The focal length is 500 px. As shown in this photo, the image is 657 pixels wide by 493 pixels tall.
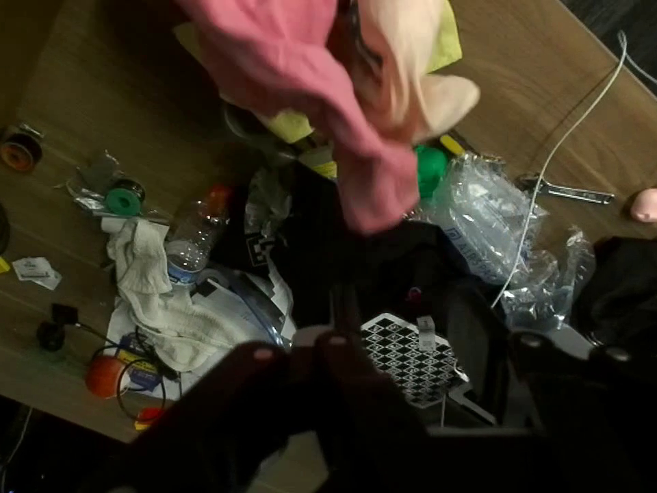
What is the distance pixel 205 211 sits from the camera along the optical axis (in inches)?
29.06

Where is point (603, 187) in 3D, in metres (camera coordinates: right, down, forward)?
(0.389, -0.083, 0.725)

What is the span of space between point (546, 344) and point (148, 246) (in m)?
0.68

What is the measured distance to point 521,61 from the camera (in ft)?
2.03

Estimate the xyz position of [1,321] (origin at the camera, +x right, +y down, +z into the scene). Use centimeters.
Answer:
(-61.8, 14.2, 93.2)

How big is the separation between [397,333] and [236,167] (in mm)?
328

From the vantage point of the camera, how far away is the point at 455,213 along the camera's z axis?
64.9 cm

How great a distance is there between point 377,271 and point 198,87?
1.099 feet

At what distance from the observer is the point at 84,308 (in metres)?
0.91

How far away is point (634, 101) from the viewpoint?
2.130ft

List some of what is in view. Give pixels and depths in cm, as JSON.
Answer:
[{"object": "yellow cloth", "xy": [447, 41], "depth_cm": 57.8}]

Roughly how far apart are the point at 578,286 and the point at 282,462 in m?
0.80

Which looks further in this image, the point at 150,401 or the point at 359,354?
the point at 150,401

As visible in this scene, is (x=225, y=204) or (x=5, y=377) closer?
(x=225, y=204)

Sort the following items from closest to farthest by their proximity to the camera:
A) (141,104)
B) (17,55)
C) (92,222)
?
(17,55)
(141,104)
(92,222)

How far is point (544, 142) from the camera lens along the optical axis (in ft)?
2.24

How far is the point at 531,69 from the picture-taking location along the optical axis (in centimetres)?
62.5

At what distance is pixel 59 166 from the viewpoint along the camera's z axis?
28.50 inches
